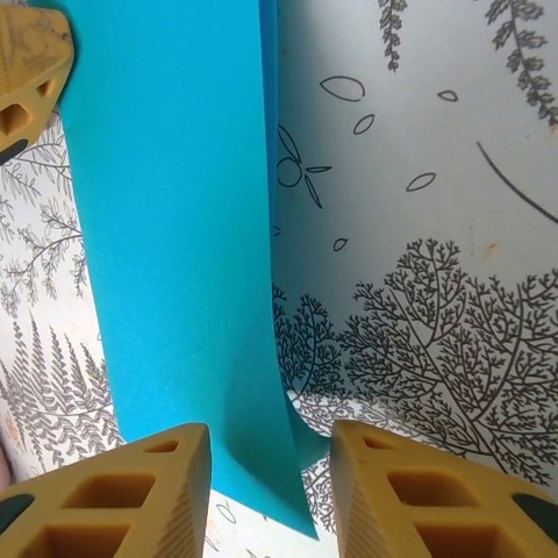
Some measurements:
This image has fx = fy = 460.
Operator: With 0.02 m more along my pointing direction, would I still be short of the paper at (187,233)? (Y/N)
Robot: Y
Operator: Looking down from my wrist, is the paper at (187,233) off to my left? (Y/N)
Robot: Y
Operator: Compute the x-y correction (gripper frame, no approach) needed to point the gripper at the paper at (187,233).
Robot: 0.021 m to the left; 0.031 m up
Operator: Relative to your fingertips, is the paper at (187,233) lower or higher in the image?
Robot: higher
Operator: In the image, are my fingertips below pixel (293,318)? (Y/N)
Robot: Y
